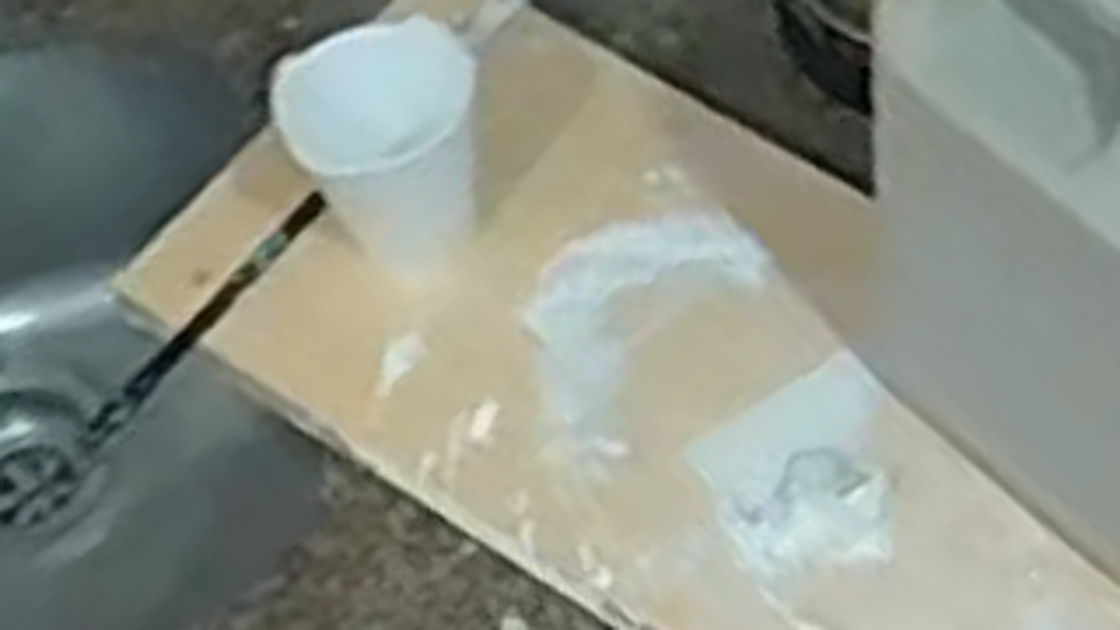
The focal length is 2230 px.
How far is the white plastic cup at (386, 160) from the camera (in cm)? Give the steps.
Edge pixels: (418, 14), (416, 275)
True size ≈ 10.3 cm
Size in the image = √((418 - 416)² + (275 - 14)²) = 261 px
Depth = focal length × true size / size in the image = 2230 × 10.3 / 261 = 88.0 cm
